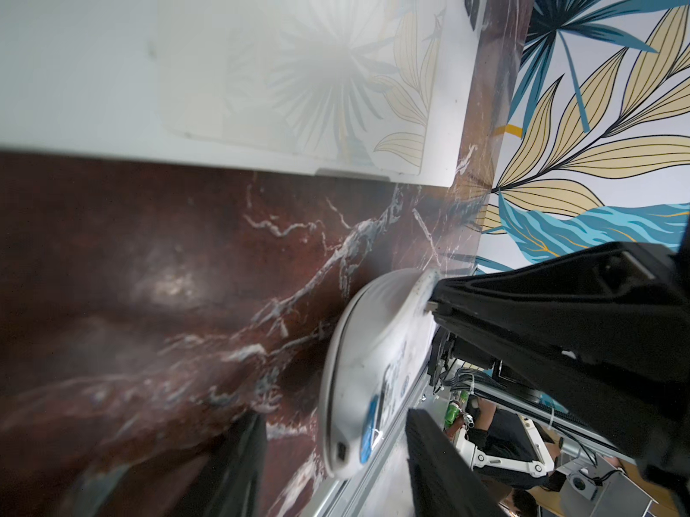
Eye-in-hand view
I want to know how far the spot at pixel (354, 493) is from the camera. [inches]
About 8.5 inches.

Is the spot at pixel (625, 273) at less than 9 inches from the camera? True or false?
True.

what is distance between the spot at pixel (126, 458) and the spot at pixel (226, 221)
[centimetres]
About 5.3 centimetres.

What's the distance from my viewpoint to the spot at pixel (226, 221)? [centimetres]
About 7.0 centimetres.

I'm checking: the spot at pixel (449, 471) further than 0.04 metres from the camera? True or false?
True.

